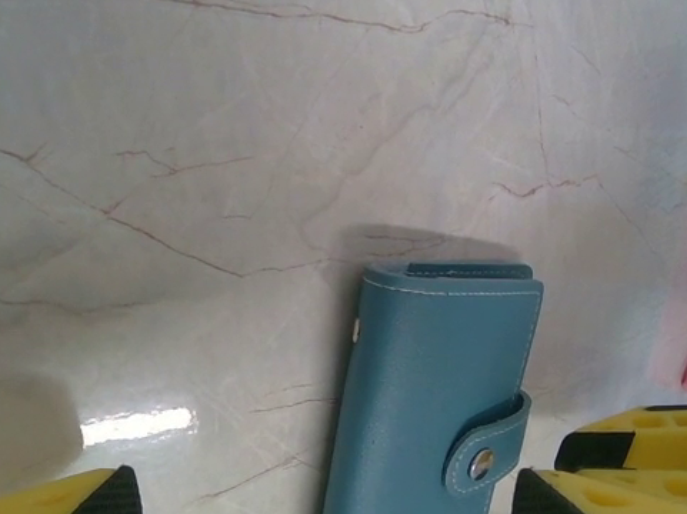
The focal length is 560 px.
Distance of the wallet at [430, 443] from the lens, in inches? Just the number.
5.6

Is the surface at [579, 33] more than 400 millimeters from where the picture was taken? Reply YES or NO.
NO.

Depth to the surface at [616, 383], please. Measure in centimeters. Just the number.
27.7

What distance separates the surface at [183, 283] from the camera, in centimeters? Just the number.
10.6

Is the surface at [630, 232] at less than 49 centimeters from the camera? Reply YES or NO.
YES.

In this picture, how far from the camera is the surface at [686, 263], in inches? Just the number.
12.4

